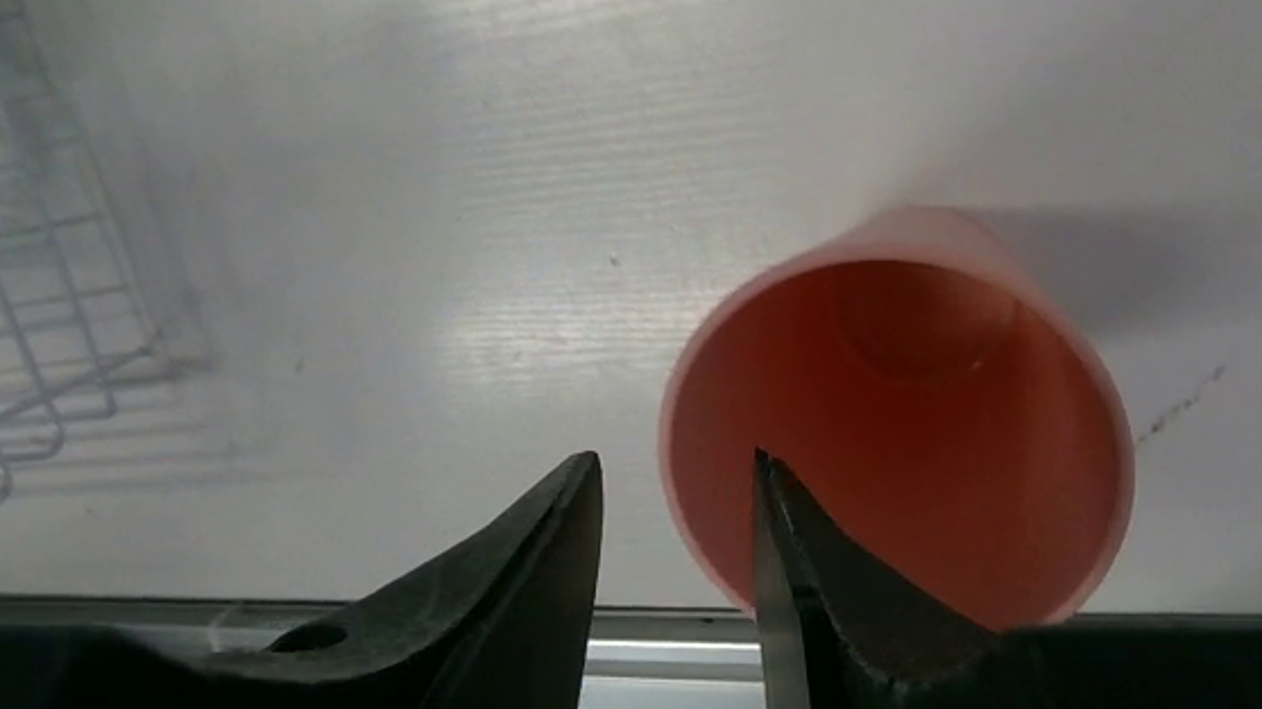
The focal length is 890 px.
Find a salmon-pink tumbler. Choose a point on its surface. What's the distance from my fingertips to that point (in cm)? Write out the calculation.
Where the fingertips would meet: at (672, 476), depth ≈ 14.9 cm
Salmon-pink tumbler: at (896, 361), depth ≈ 28.4 cm
Ahead = object depth - fingertip depth = 28.4 - 14.9 = 13.5 cm
Right of the fingertips ≈ 6.6 cm
Down from the fingertips ≈ -2.0 cm
Distance = √(ahead² + right² + down²) = √(13.5² + 6.6² + (-2.0)²) = 15.2 cm
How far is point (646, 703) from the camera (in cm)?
36.2
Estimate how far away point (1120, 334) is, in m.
0.27
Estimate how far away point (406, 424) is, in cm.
35.2
